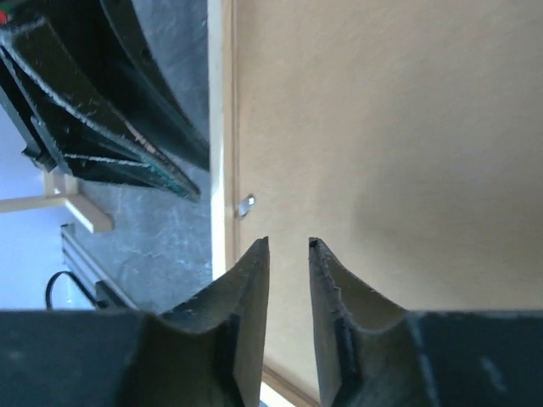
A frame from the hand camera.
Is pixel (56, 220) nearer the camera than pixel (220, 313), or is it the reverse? pixel (220, 313)
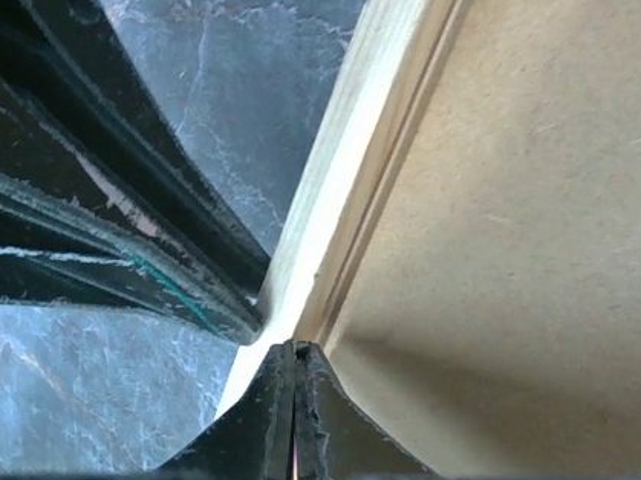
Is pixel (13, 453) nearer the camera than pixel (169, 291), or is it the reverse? pixel (169, 291)
